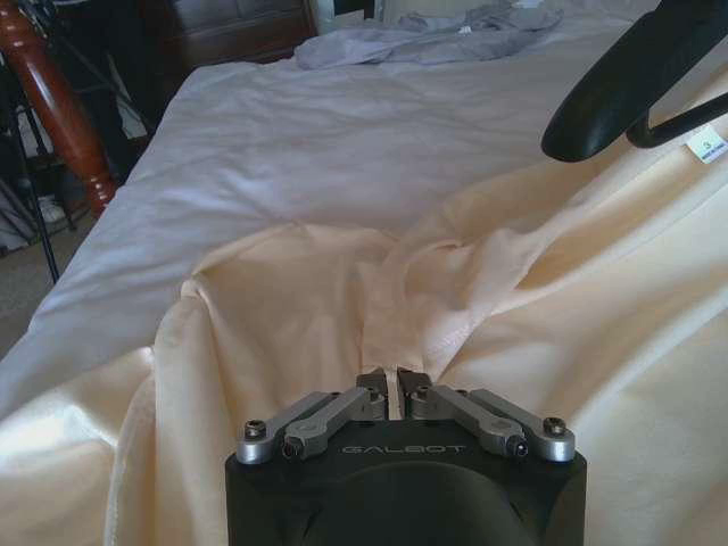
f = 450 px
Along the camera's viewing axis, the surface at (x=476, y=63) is 899 mm out.
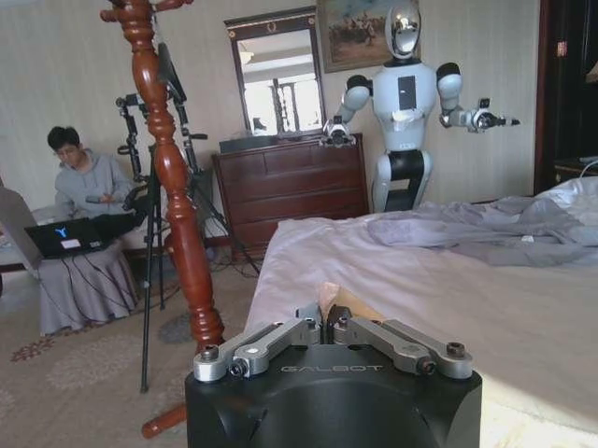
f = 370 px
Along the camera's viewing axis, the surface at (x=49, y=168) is 3350 mm out.
